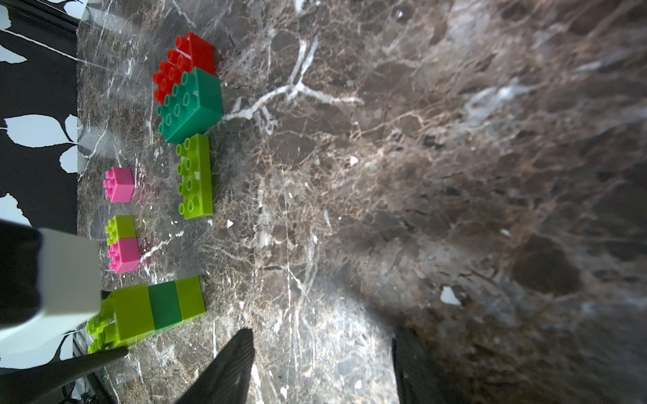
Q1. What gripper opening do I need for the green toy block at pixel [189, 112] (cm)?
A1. 4.2 centimetres

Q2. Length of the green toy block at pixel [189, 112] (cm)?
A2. 6.9 centimetres

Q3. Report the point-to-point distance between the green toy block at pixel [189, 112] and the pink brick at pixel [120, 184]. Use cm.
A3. 20.2 centimetres

